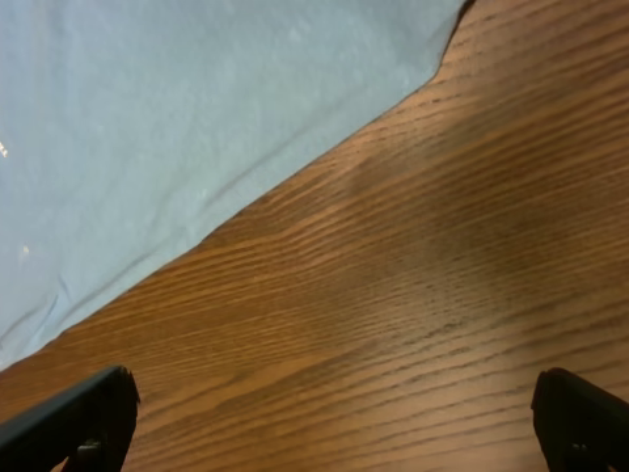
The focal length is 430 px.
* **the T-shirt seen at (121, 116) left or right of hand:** Left.
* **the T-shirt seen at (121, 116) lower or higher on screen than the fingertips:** Higher.
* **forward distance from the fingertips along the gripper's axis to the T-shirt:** 6.1 inches.
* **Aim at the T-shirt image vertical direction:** Up.
